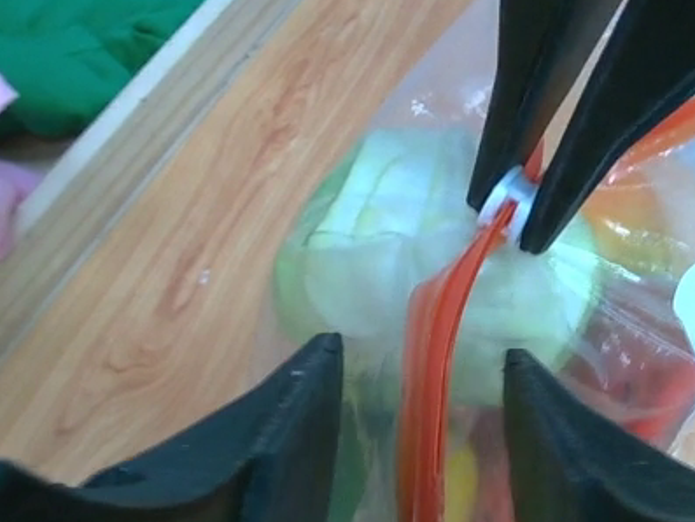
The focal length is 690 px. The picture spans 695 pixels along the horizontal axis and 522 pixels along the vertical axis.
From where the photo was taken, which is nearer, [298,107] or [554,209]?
[554,209]

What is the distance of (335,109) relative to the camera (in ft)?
1.539

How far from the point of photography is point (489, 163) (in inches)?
5.52

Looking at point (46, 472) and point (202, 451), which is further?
point (46, 472)

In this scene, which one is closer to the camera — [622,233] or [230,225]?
[622,233]

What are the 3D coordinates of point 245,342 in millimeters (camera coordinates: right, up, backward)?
(-56, -46, -393)

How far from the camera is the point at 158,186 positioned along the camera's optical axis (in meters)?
0.451

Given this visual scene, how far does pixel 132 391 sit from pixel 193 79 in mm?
199

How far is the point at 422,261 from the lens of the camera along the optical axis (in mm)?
166

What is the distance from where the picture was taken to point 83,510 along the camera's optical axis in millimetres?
44

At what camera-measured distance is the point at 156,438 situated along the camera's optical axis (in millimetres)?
372

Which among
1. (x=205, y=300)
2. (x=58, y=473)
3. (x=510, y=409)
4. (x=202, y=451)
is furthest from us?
(x=205, y=300)

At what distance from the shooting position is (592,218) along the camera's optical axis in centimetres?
16.6

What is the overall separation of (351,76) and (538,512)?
424 millimetres

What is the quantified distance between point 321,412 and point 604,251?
0.292 ft

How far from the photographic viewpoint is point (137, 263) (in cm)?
42.5

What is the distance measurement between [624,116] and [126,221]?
0.376 m

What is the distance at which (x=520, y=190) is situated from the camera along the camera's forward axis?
0.141 meters

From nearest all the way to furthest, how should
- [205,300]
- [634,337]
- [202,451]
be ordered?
[202,451], [634,337], [205,300]

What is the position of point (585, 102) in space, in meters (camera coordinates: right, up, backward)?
(0.042, 0.028, -0.116)

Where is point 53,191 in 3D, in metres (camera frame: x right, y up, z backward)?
(-0.159, 0.038, -0.391)

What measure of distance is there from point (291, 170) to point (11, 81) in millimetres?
166

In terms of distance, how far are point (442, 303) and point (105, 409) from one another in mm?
289
